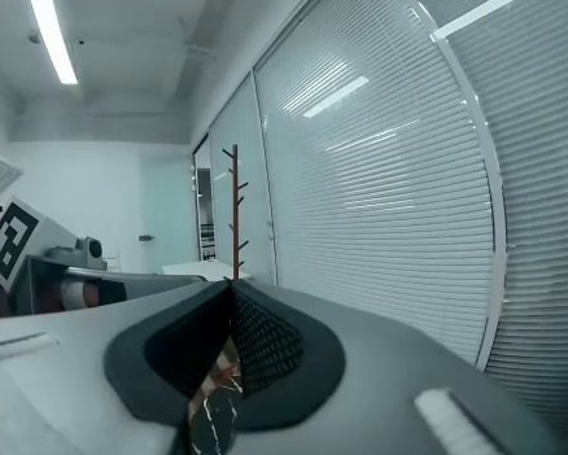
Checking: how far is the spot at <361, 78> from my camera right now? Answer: About 68 centimeters from the camera.
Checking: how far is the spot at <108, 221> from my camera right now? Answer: About 206 centimeters from the camera.
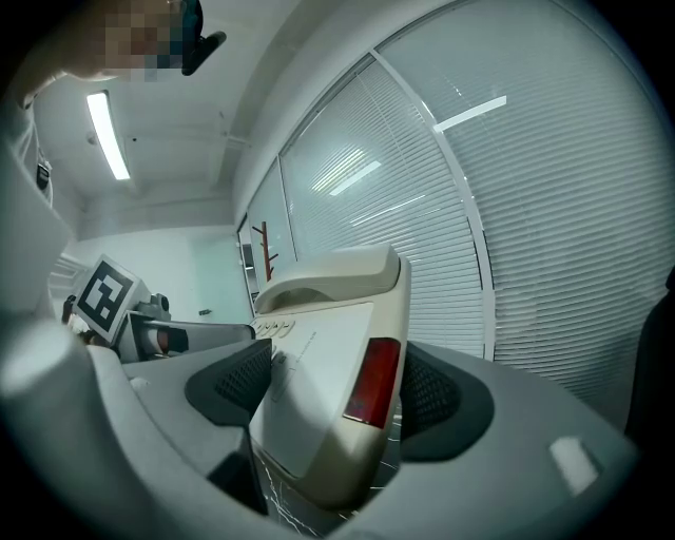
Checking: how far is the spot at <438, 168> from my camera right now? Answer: About 48 centimeters from the camera.
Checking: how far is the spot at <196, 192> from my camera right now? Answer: About 224 centimeters from the camera.
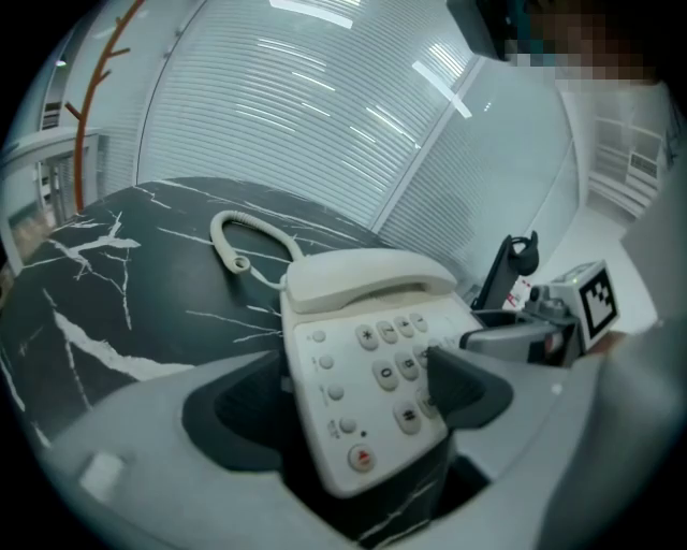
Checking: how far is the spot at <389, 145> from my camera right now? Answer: About 50 centimeters from the camera.
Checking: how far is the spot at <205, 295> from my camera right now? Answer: About 11 centimeters from the camera.
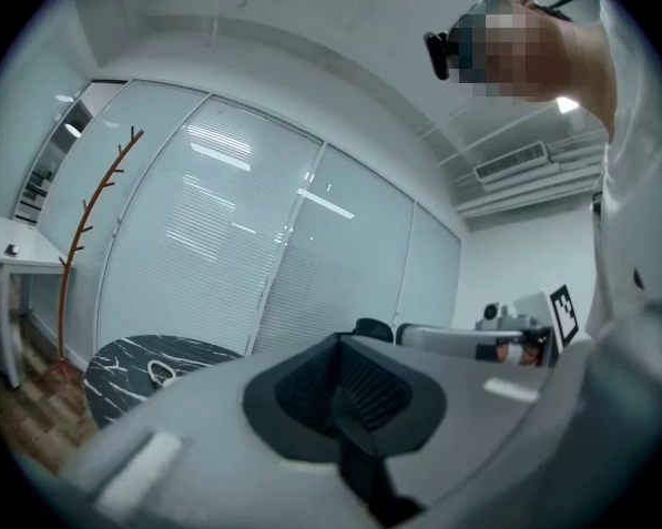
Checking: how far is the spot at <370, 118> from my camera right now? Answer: About 147 centimeters from the camera.
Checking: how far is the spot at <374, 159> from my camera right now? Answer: About 144 centimeters from the camera.
